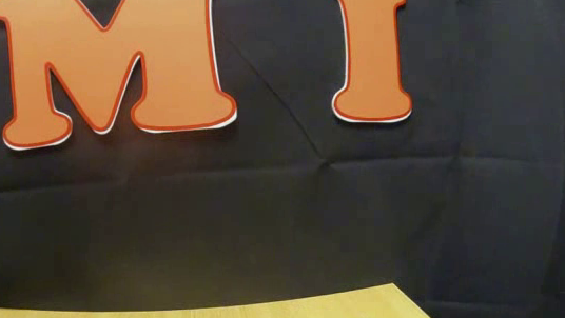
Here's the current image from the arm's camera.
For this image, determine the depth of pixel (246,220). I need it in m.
From where the picture was taken, pixel (246,220) is about 0.556 metres away.

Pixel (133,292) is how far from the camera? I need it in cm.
In camera coordinates, pixel (133,292) has a depth of 52.8 centimetres.

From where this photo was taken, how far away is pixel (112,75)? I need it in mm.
The z-distance from the camera to pixel (112,75) is 443 millimetres.

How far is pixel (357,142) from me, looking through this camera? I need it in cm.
The distance from the camera to pixel (357,142) is 58.4 centimetres.

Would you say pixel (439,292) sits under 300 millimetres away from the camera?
no

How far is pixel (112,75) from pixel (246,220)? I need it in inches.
The vector from pixel (112,75) to pixel (246,220) has a length of 13.5 inches.

